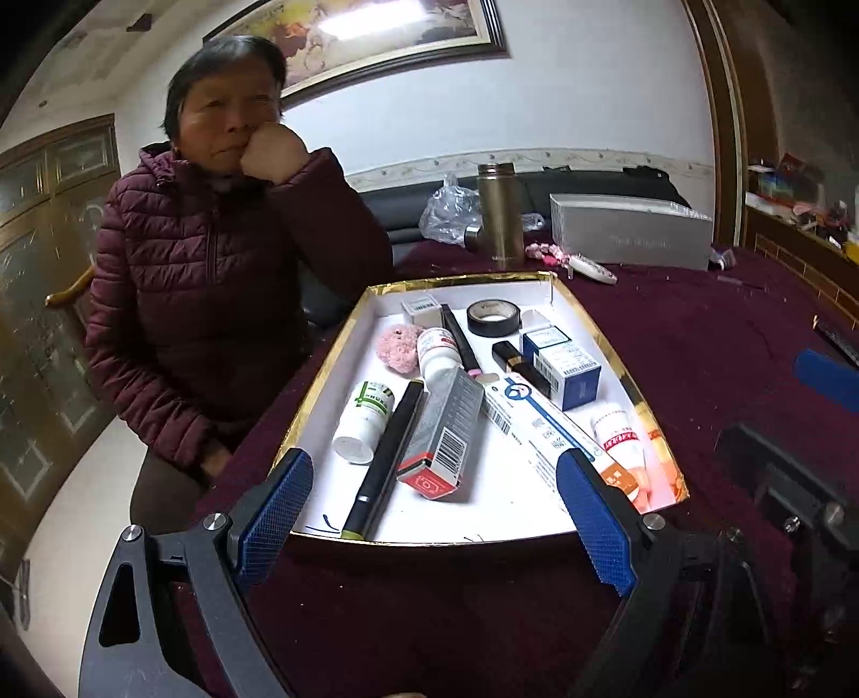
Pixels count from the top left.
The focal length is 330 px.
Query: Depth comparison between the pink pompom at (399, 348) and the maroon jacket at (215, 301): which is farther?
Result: the maroon jacket
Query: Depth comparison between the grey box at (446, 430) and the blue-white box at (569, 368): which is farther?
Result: the blue-white box
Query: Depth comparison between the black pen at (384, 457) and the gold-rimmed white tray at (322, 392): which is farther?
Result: the gold-rimmed white tray
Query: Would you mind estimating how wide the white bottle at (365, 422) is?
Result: about 3.1 centimetres
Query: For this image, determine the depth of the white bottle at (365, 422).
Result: about 21.0 centimetres
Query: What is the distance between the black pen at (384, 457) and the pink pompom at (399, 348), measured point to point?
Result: about 11.6 centimetres
